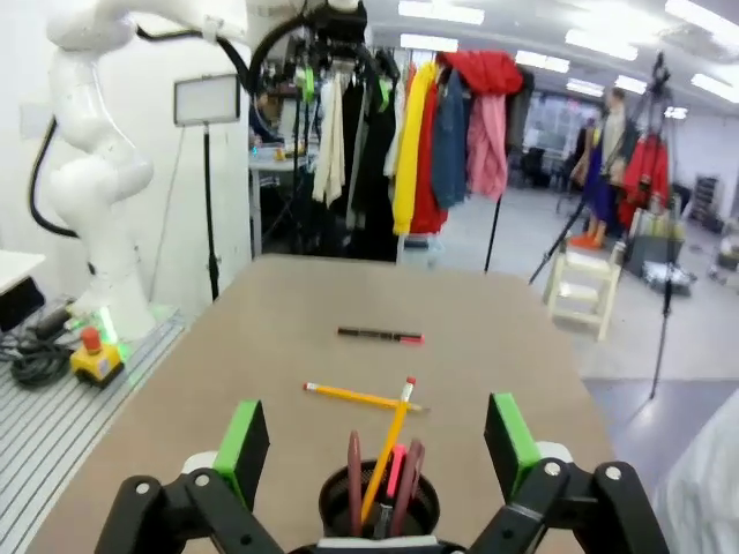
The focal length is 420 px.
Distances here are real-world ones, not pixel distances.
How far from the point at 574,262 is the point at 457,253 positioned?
1.189m

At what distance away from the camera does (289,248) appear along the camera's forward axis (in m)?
3.361

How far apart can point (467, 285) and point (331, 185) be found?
112.0cm

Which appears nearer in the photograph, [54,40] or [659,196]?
[54,40]

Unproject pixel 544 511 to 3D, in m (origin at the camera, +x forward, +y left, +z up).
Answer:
(0.080, -0.039, -0.050)

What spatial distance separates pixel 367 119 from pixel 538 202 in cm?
440.9

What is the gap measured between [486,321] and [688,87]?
637.1 cm

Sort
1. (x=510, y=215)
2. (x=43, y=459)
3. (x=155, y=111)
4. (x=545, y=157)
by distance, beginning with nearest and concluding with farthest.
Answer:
(x=43, y=459)
(x=155, y=111)
(x=510, y=215)
(x=545, y=157)

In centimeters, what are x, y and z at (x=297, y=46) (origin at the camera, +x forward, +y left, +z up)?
(46.7, 9.2, 30.9)

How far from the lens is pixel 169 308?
0.930 metres

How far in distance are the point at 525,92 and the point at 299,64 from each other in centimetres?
155.3

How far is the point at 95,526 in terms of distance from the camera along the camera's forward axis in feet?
0.965

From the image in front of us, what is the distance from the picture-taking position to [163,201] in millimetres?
1614

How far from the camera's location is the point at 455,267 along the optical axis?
324.8 centimetres

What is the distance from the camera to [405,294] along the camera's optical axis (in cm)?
78.1

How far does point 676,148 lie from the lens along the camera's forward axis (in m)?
4.879

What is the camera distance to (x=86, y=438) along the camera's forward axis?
547mm

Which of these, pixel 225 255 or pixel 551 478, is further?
pixel 225 255

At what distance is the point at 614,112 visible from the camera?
3664mm

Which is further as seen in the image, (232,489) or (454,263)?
(454,263)

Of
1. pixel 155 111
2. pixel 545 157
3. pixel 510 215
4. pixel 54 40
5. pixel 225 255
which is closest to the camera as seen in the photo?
pixel 54 40

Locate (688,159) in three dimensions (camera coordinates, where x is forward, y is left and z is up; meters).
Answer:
(4.770, -4.765, 1.952)

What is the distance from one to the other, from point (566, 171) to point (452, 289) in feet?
17.004
